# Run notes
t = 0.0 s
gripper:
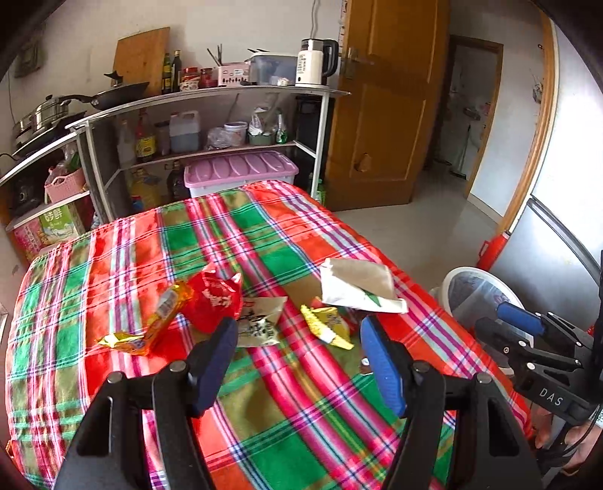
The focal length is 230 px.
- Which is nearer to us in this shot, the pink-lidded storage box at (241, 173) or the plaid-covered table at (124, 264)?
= plaid-covered table
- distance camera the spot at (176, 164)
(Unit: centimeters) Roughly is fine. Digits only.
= 104
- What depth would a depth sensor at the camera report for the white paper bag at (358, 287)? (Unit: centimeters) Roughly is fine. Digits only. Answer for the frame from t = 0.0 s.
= 21
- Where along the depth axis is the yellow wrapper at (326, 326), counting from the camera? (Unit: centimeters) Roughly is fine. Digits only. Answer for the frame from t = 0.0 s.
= 18
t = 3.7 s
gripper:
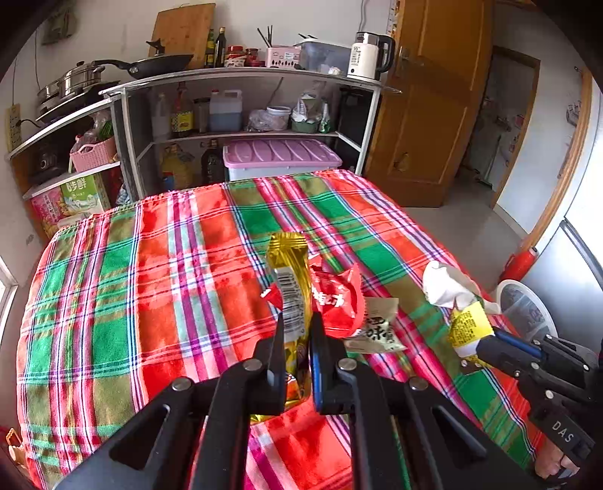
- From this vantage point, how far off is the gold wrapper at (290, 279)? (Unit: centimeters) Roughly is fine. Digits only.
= 10
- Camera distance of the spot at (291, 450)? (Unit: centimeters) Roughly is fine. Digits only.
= 12
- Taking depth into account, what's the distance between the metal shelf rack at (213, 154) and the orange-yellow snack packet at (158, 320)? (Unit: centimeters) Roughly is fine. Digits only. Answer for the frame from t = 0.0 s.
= 119
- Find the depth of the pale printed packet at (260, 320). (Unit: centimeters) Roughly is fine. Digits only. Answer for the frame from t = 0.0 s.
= 20
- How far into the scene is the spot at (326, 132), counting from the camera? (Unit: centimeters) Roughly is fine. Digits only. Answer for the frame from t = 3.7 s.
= 111
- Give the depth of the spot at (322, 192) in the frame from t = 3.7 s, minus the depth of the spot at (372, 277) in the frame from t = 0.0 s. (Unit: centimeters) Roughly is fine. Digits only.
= 11
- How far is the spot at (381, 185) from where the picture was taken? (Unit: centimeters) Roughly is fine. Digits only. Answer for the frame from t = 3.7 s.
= 124
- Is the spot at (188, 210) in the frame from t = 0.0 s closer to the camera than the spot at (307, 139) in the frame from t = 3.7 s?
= yes
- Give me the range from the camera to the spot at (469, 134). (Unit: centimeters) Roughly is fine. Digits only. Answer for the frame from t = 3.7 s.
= 108
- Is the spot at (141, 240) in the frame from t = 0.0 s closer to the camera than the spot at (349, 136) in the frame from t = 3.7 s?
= yes
